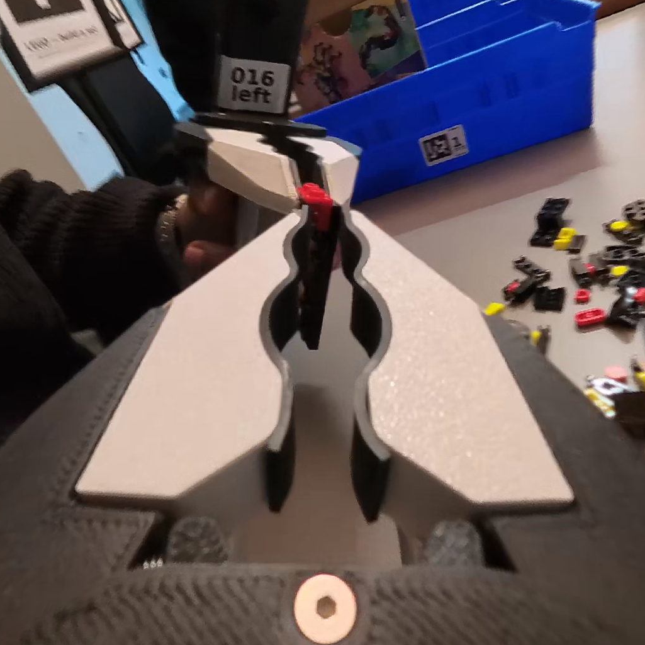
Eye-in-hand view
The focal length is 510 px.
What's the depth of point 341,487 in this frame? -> 10.2 inches.
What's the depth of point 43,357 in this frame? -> 12.0 inches.
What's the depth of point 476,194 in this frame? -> 16.6 inches.
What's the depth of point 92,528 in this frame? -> 2.5 inches.
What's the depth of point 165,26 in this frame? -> 38.3 inches.
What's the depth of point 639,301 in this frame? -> 10.5 inches.
